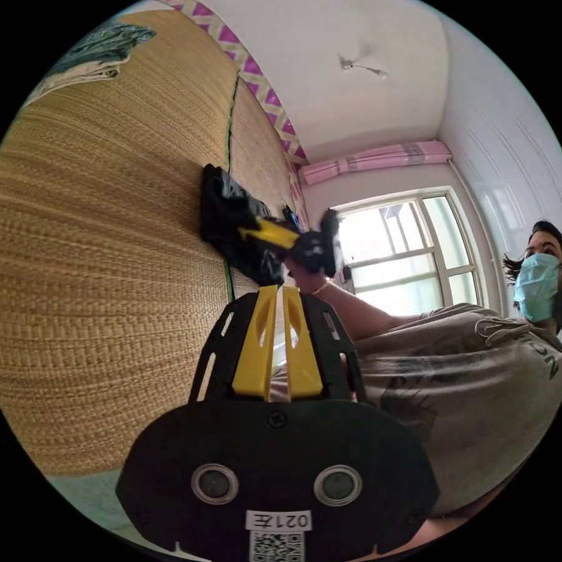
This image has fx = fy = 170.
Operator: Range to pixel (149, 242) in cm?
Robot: 22 centimeters.
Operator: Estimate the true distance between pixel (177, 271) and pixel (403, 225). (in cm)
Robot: 238 centimeters.
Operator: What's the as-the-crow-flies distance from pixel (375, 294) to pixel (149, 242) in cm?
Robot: 210 centimeters.
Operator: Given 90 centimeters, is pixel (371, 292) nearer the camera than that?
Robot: No.
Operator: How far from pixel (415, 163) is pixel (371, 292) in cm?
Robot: 178 centimeters.
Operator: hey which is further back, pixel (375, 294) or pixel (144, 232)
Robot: Pixel (375, 294).
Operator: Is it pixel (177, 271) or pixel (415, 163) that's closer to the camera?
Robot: Pixel (177, 271).
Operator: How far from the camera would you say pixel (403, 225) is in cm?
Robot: 179 centimeters.
